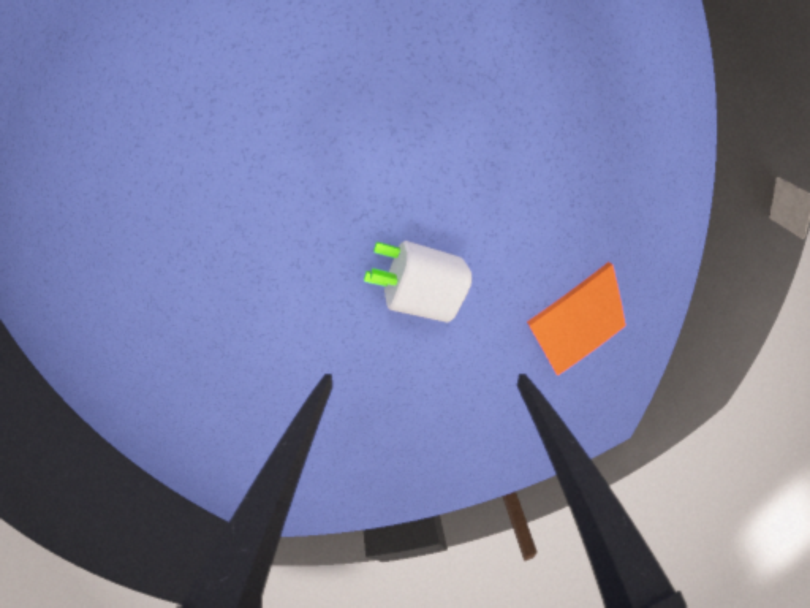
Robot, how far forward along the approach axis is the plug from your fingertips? Estimated 6.4 cm.
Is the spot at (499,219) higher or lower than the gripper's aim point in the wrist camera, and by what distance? I'd say 6.3 cm up.
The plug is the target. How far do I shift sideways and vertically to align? Move 0.0 cm left and 2.7 cm up.
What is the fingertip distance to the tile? The gap is 20.8 cm.
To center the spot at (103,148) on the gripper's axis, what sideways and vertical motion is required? 22.1 cm left and 13.7 cm up to line up with the spot at (103,148).
